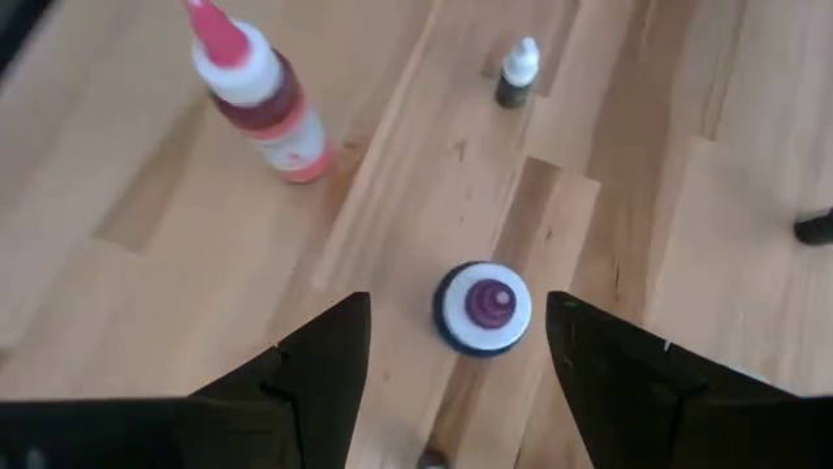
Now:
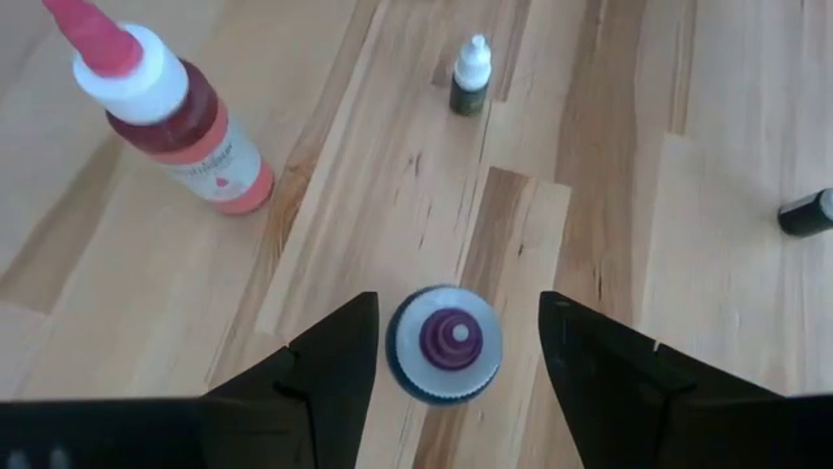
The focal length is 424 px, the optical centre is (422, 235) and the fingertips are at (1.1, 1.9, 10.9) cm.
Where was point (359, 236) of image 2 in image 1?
[405, 211]
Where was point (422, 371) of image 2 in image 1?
[464, 328]
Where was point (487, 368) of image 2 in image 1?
[517, 329]
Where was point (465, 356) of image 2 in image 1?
[502, 317]
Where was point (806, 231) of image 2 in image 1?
[819, 240]
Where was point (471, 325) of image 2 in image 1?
[510, 292]
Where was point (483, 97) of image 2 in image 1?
[528, 92]
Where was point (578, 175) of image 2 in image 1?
[608, 171]
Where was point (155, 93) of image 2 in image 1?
[255, 83]
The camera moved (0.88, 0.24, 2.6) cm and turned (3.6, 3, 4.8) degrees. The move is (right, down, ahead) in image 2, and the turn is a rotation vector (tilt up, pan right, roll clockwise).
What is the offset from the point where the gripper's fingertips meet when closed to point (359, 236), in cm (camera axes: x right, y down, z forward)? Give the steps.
Same point in image 1: (405, 211)
Lens distortion: small
Corrected for the turn = (405, 211) rotated by (-3.6, -3, -4.8) degrees = (382, 240)
Parallax in x = 382 - 359 = 23 px
Pixels from centre = 382 - 422 = -40 px
Depth = (focal length · move right - pixels from centre · move ahead) / parallax = (424 · 0.88 - (-40) · 2.6) / 23 = (373.12 - (-104)) / 23 = 477.12 / 23 = 20.7 cm
Right of the camera = (x - centre x) · depth / focal length = (359 - 422) · 20.7 / 424 = -3.1 cm
Down from the camera = (y - centre y) · depth / focal length = (236 - 235) · 20.7 / 424 = 0.0 cm
From the fingertips = (right, down, depth) - fingertips = (-3.1, 0.0, 20.7) - (1.1, 1.9, 10.9) = (-4.2, -1.9, 9.8) cm
Would the fingertips close on that exact spot? no
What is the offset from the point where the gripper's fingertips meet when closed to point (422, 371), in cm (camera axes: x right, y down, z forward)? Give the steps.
Same point in image 1: (464, 328)
Lens distortion: small
Corrected for the turn = (464, 328) rotated by (-3.6, -3, -4.8) degrees = (451, 353)
Parallax in x = 451 - 422 = 29 px
Pixels from centre = 451 - 422 = 29 px
Depth = (focal length · move right - pixels from centre · move ahead) / parallax = (424 · 0.88 - 29 · 2.6) / 29 = (373.12 - 75.4) / 29 = 297.72 / 29 = 10.3 cm
Right of the camera = (x - centre x) · depth / focal length = (422 - 422) · 10.3 / 424 = 0.0 cm
Down from the camera = (y - centre y) · depth / focal length = (371 - 235) · 10.3 / 424 = 3.3 cm
From the fingertips = (right, down, depth) - fingertips = (0.0, 3.3, 10.3) - (1.1, 1.9, 10.9) = (-1.1, 1.4, -0.6) cm
Would the fingertips close on that exact spot? maybe
